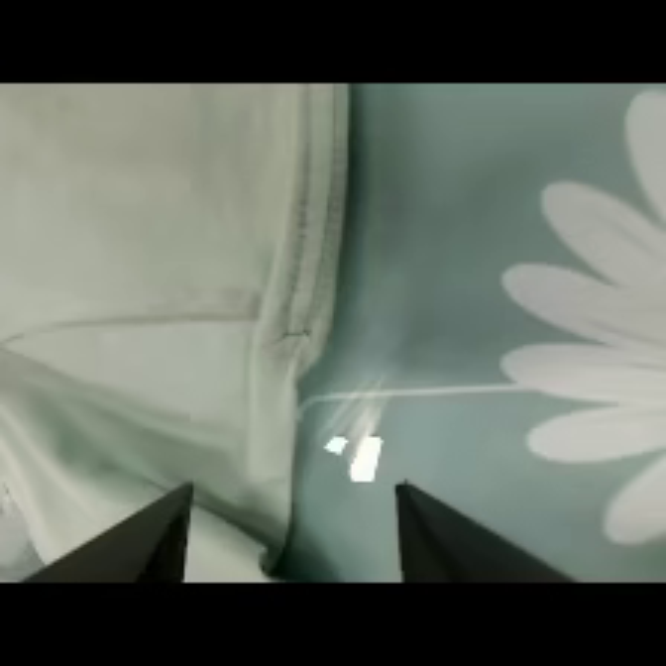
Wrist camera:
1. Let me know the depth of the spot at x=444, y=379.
0.184 m.
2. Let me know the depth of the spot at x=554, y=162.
0.138 m.
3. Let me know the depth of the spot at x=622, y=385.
0.159 m.
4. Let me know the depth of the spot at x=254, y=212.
0.185 m.
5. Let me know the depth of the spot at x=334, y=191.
0.167 m.
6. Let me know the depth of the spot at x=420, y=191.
0.155 m.
